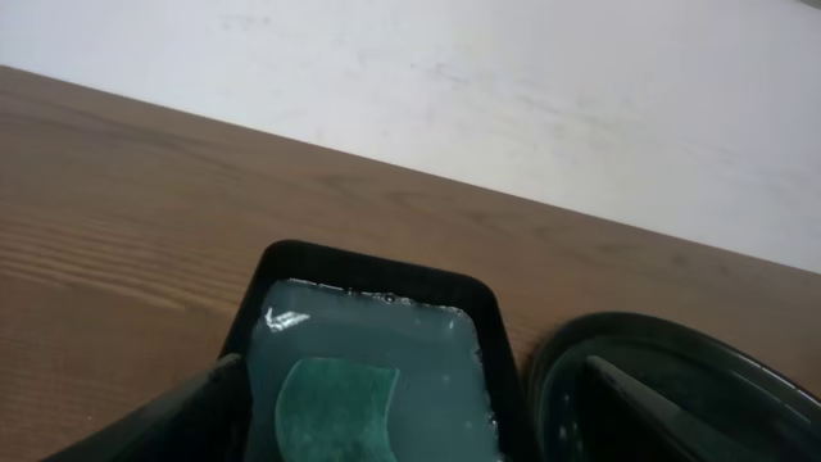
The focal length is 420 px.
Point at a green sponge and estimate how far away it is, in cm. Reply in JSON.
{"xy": [338, 390], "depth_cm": 24.0}
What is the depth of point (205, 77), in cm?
53.6
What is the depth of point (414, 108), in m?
0.572
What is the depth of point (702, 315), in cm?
50.7
